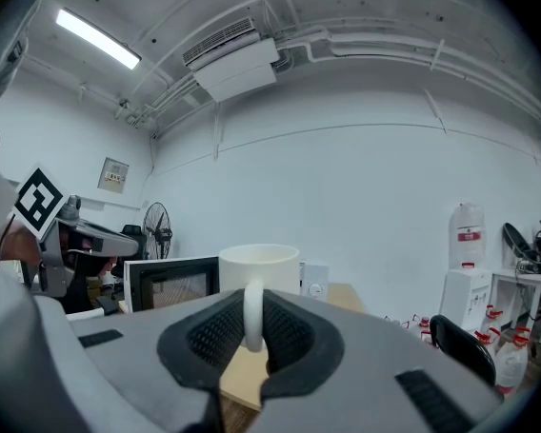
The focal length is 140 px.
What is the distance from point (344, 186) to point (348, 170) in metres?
0.146

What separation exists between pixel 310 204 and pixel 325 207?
0.124 metres

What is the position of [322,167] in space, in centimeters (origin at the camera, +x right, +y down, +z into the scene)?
(44.3, -41.6, 115.9)

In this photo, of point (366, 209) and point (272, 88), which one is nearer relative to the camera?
point (366, 209)

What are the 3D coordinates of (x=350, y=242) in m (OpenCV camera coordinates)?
(0.600, 0.193, 1.017)

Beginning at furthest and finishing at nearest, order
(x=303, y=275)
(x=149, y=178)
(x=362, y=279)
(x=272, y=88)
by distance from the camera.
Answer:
(x=149, y=178), (x=272, y=88), (x=362, y=279), (x=303, y=275)

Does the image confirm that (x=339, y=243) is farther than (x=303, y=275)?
Yes

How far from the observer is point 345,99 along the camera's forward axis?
1169mm

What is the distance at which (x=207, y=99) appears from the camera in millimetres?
1622

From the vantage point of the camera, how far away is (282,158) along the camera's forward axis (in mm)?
1278

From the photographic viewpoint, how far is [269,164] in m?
1.310

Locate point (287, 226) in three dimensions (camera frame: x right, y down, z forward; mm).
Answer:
(138, 79, 1182)

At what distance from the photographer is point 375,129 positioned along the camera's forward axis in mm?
1046

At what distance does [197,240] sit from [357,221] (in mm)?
1532

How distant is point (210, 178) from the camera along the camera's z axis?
1505 mm

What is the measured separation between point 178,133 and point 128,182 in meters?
1.137

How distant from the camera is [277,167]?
128.1 cm

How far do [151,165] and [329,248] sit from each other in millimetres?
2878

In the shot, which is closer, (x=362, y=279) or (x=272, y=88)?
(x=362, y=279)

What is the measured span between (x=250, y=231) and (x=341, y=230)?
0.747 m

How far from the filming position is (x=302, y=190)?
1184mm

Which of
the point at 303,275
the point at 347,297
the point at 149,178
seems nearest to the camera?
the point at 303,275

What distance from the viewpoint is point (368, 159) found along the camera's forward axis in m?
1.047
